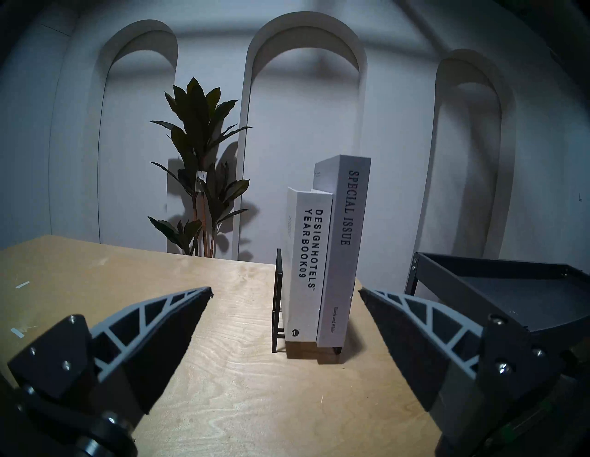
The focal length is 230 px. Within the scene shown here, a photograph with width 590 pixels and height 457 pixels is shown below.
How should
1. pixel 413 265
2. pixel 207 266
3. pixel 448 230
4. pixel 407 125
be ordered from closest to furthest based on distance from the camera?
pixel 413 265 → pixel 207 266 → pixel 407 125 → pixel 448 230

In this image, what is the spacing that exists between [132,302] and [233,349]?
25.3cm

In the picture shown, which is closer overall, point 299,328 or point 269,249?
point 299,328

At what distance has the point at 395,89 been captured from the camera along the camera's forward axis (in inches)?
53.32

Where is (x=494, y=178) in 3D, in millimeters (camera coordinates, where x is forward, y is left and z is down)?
(1604, -1717, -408)

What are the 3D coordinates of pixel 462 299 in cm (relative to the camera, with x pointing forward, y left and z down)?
(35.6, -30.6, 12.8)

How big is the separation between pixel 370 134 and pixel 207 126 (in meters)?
1.009

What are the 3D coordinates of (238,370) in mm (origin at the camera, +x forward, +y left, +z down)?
(304, 74, 207)

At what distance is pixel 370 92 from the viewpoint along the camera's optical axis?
53.76 inches

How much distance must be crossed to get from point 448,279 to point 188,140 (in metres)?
1.327

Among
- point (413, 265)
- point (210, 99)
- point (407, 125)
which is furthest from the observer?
point (407, 125)

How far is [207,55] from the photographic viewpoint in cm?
133.8

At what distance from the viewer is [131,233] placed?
5.827 ft

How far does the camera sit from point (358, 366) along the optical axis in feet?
1.070

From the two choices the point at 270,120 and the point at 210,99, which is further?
the point at 270,120

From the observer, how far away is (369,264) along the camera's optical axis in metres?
1.580

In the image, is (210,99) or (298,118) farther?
(298,118)

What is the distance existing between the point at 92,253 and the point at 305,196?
0.736m

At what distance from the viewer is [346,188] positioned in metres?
0.272

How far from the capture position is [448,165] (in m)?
1.611

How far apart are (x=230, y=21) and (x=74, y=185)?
172.4 cm

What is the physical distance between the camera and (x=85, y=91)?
137.4 cm

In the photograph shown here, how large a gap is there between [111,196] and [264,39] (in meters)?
1.734
